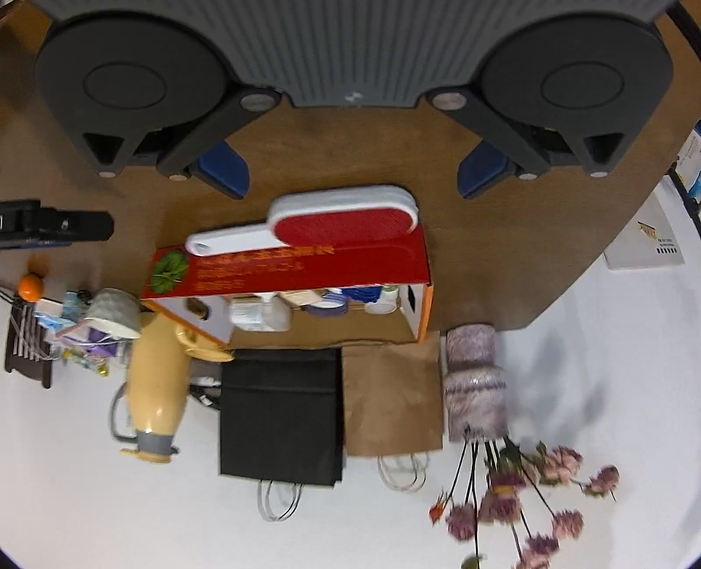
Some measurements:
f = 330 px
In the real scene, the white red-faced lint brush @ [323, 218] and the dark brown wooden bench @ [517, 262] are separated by 0.275 m, point to point.
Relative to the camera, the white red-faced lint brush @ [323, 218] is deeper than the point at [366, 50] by 0.226 m.
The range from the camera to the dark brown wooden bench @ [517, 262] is 0.396 m.
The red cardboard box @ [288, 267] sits 0.308 m from the camera.
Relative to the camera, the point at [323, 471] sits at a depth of 0.550 m.
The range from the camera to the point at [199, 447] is 0.679 m.
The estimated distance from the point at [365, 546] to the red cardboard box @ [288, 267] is 0.658 m.
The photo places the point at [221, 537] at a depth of 0.570 m.
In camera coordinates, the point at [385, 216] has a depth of 0.268 m.
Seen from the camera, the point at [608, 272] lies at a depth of 0.741 m.
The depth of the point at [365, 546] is 0.545 m.
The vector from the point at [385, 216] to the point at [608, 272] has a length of 0.866 m.
